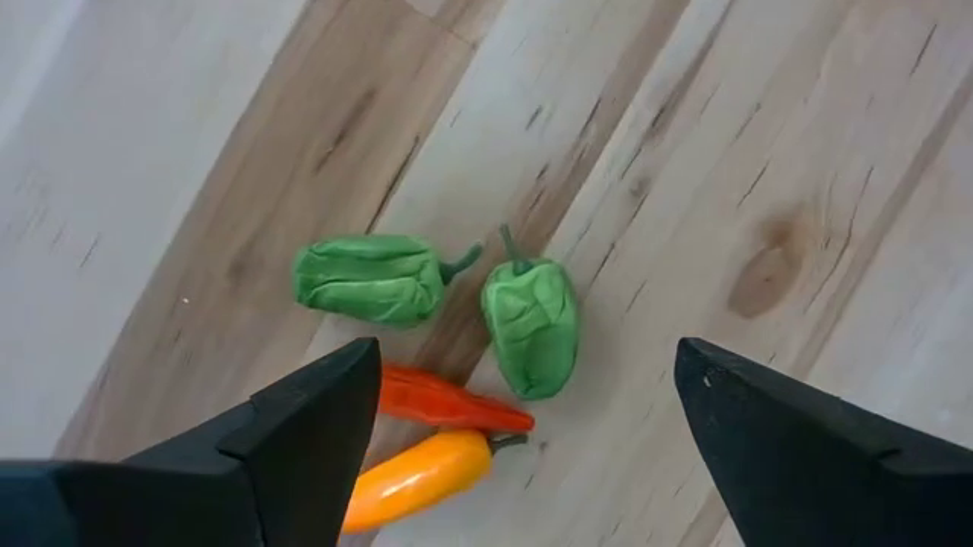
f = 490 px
Q: How long is the green pepper located at [373, 278] from one end to the other (cm)?
A: About 3.7 centimetres
Q: Can you estimate how wide the green pepper located at [373, 278] actually is (cm)?
A: About 2.1 centimetres
Q: Estimate depth: the green pepper located at [373, 278]. Give it in cm.
A: About 12.1 centimetres
